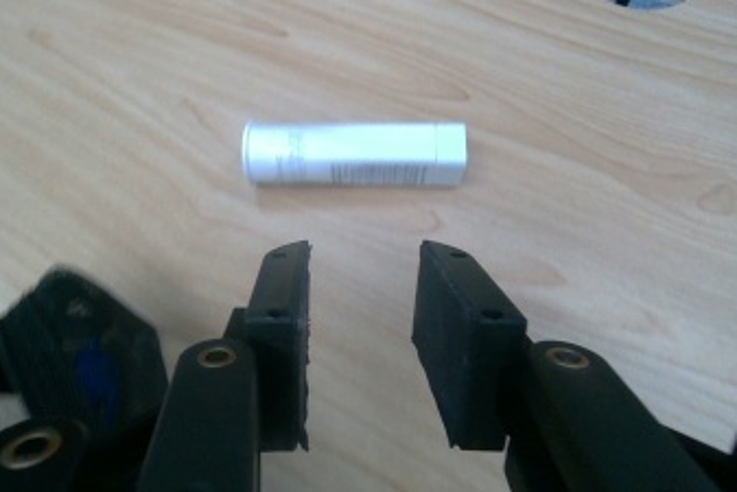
**Actual length of the white tube seen at (355, 154), please. Measure in cm. Reply in plain English.**
It measures roughly 8.8 centimetres.

**What's the distance to the white tube seen at (355, 154) from the camera position (cm)? Reply in plain English.**
It's roughly 18.8 centimetres from the lens.

**How wide should I open the fingers to get around the white tube seen at (355, 154) (cm)? Reply in plain English.**
That'd be about 2.4 centimetres.

